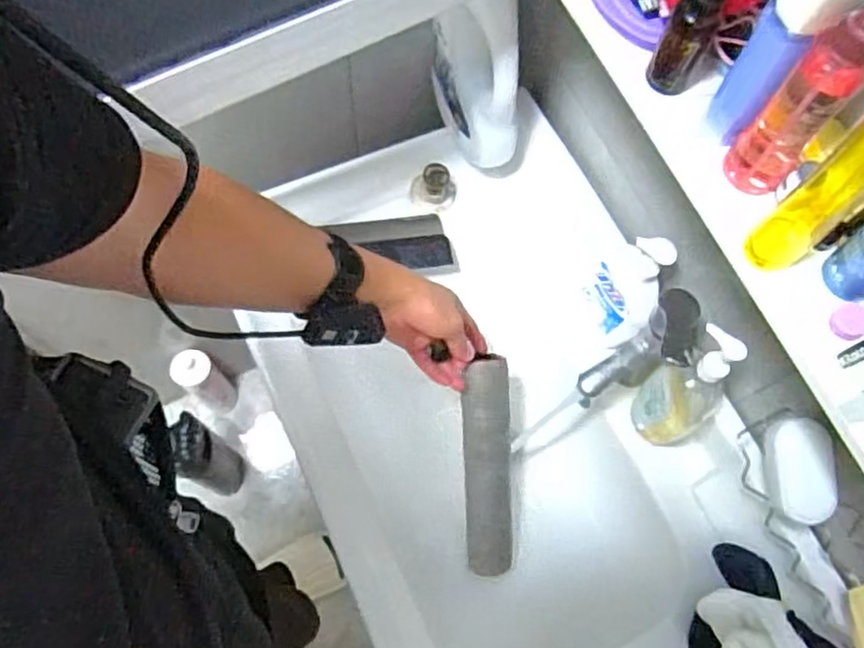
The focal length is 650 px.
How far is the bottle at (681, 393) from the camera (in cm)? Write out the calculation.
Edges: (641, 438), (739, 340)
True size ≈ 15.0 cm
Size in the image = sqrt((739 - 641)^2 + (438 - 340)^2) = 139 px
Distance = focal length * true size / size in the image = 650 * 15.0 / 139 = 70.1 cm
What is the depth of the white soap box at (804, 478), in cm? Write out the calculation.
Edges: (794, 416), (805, 526)
True size ≈ 10.6 cm
Size in the image = sqrt((805 - 794)^2 + (526 - 416)^2) = 111 px
Distance = focal length * true size / size in the image = 650 * 10.6 / 111 = 62.1 cm
